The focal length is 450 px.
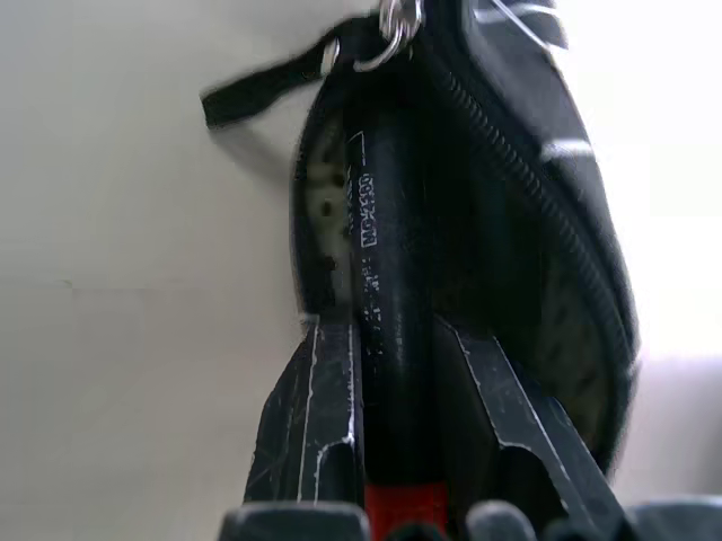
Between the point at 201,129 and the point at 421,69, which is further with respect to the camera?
the point at 201,129

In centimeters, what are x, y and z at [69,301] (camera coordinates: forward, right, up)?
(11.3, -7.3, -0.8)

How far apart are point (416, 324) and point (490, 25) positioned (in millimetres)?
62

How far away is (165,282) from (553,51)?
0.113 meters

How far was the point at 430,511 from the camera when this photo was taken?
8.0 cm

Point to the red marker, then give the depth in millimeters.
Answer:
(389,272), 90 millimeters

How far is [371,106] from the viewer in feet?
0.326

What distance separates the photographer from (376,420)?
8.2 cm

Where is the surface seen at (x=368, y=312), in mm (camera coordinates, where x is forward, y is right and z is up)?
(89, 3, -9)

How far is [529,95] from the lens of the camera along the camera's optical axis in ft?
0.299

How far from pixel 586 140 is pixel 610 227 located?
0.062ft

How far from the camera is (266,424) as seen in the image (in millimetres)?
61

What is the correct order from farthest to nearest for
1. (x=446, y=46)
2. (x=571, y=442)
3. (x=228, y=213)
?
(x=228, y=213)
(x=446, y=46)
(x=571, y=442)

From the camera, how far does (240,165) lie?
0.138 meters

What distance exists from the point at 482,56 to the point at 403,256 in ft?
0.135

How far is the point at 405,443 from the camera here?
0.265 ft

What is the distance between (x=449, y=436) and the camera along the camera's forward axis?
0.076m

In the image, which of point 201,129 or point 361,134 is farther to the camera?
point 201,129
